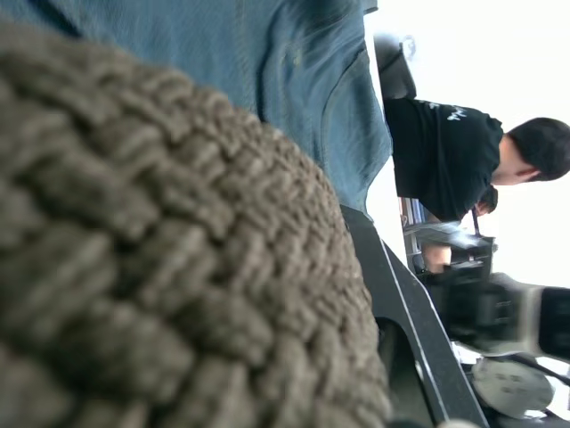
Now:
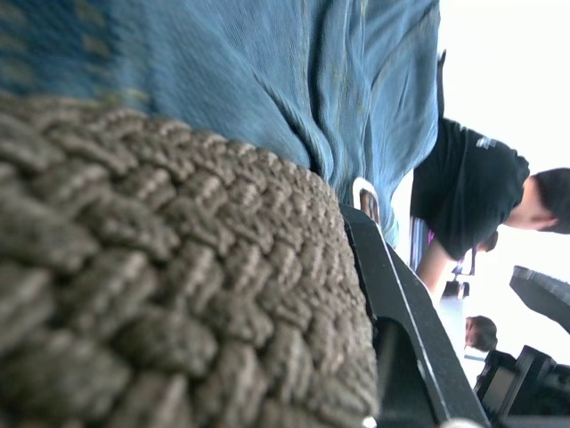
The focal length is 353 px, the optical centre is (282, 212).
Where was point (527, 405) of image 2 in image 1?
[450, 306]
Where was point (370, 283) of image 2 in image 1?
on the gripper
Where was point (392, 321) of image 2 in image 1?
on the gripper
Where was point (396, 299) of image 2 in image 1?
on the gripper
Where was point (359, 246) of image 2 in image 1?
on the gripper
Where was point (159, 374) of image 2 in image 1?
on the gripper
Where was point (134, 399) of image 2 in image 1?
on the gripper
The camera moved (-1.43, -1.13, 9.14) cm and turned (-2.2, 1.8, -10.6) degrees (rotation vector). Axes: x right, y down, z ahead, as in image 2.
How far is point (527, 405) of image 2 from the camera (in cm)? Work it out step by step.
Same point in image 1: (450, 306)
Lens distortion: too large to triangulate
Depth by eye ≈ 15.3 cm
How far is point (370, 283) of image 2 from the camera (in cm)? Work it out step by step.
Same point in image 1: it moves with the camera, so can't triangulate
Depth by eye ≈ 6.5 cm
